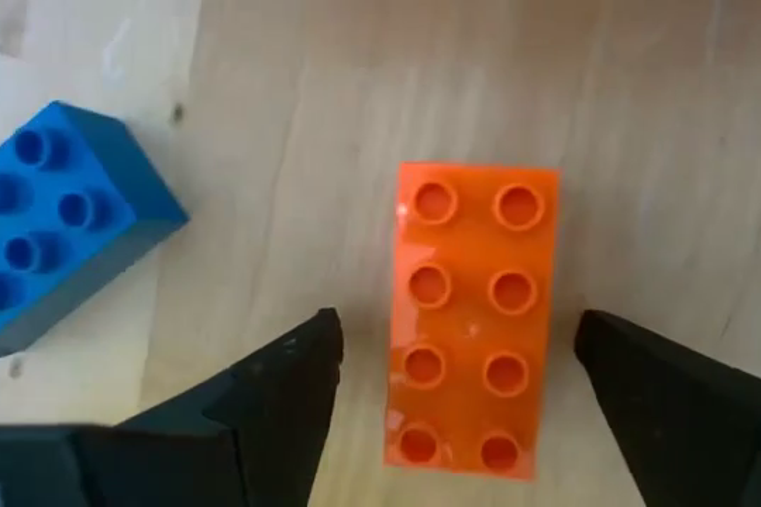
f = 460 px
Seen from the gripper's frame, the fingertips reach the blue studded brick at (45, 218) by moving 87 millimetres to the left, 32 millimetres up and 8 millimetres back.
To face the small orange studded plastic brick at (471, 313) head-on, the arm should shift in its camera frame up.
